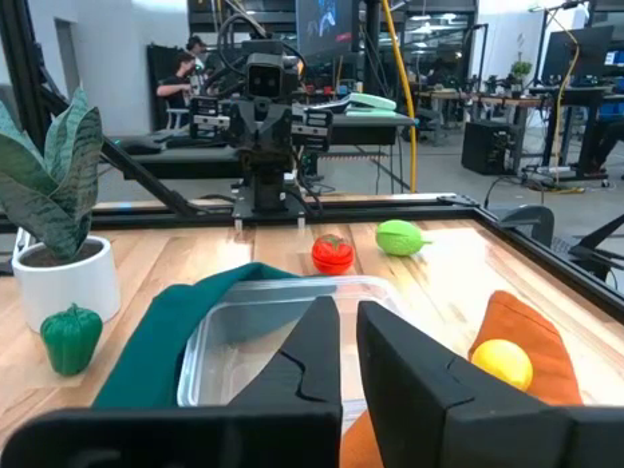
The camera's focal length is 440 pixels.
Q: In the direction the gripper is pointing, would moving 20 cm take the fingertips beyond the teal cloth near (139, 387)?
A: Yes.
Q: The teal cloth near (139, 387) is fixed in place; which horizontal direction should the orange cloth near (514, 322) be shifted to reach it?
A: Left.
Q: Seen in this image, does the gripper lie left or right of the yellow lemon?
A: Left.
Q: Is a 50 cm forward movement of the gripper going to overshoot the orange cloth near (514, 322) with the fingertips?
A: Yes.
